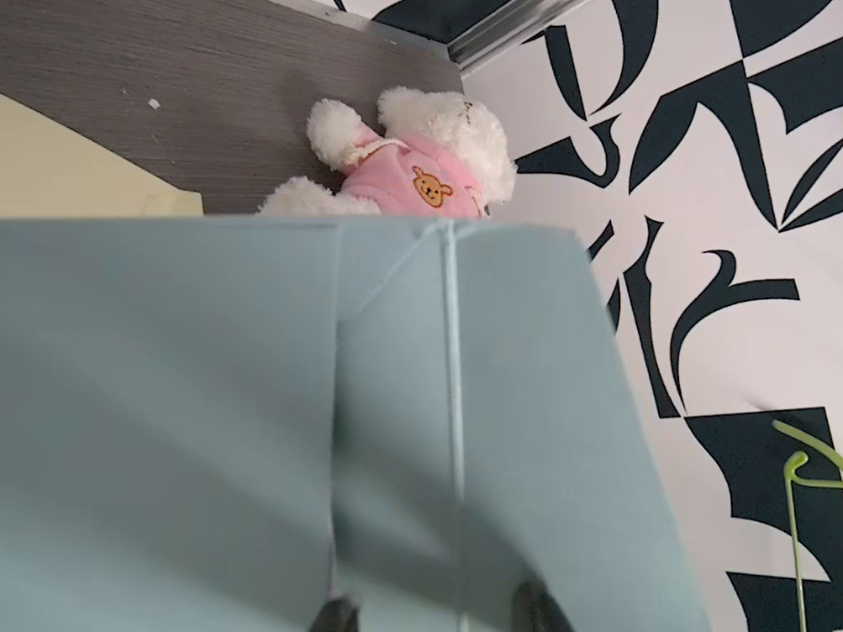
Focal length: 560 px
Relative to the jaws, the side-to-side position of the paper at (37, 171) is 24 centimeters to the left.
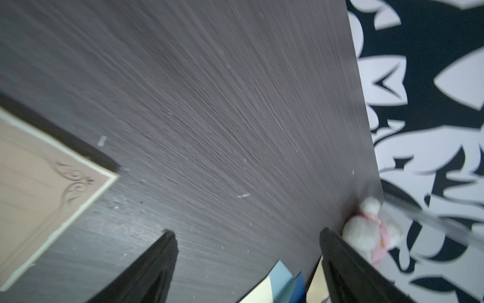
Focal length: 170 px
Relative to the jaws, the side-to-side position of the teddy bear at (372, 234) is 30 centimeters to the right.
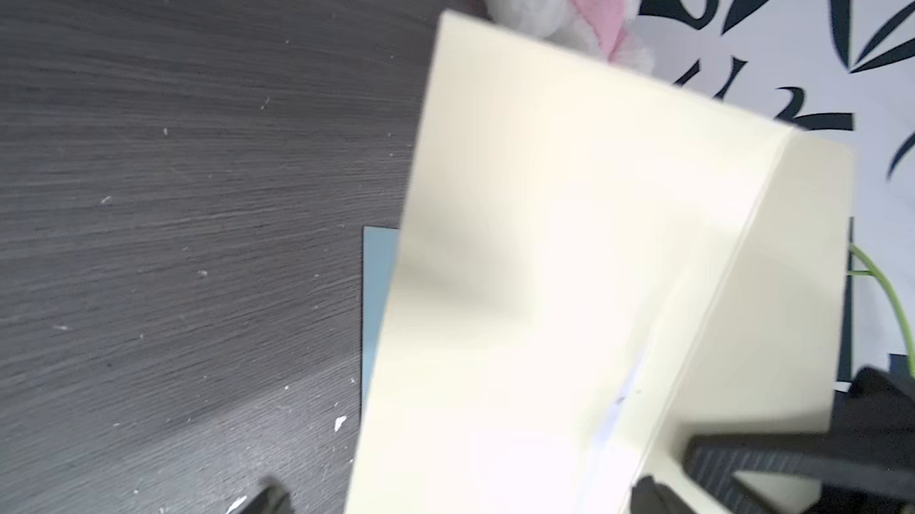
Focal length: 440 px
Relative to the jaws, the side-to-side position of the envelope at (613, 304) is 5 centimeters to the right.
